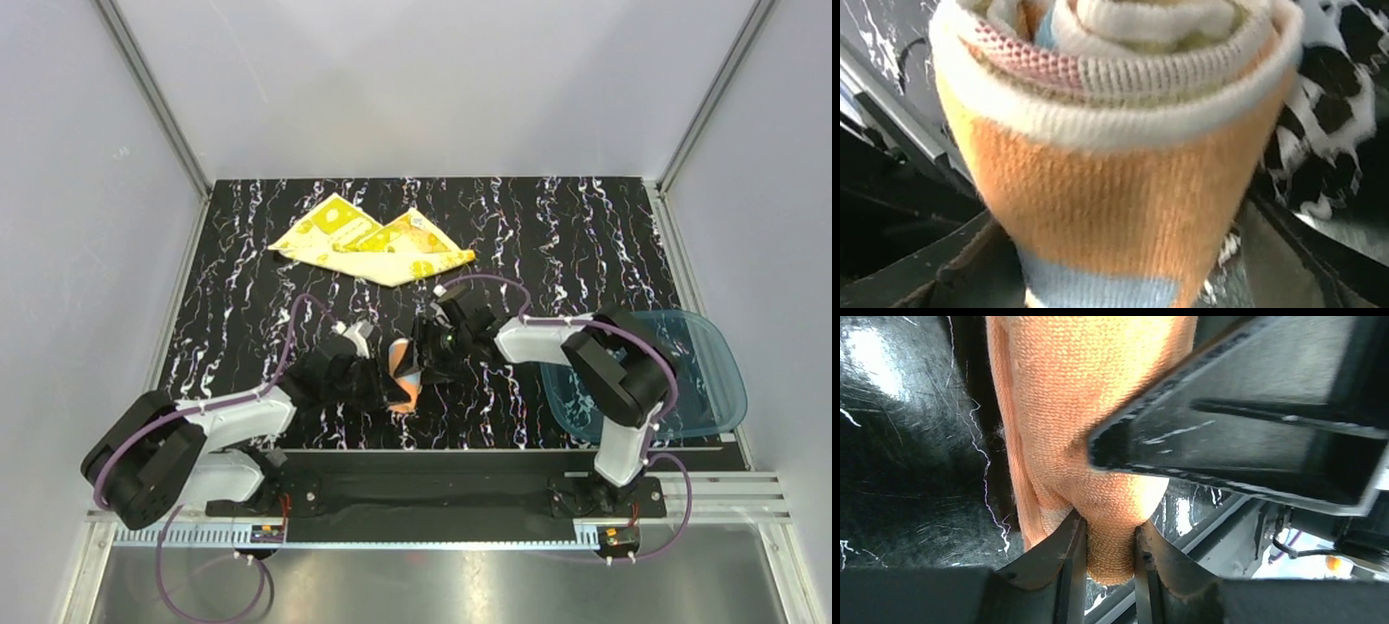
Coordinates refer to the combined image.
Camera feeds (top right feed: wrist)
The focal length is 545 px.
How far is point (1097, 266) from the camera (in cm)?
11.1
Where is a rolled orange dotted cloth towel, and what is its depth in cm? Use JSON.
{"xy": [1109, 194], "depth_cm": 9.2}
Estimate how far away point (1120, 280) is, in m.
0.115
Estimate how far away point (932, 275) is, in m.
0.088
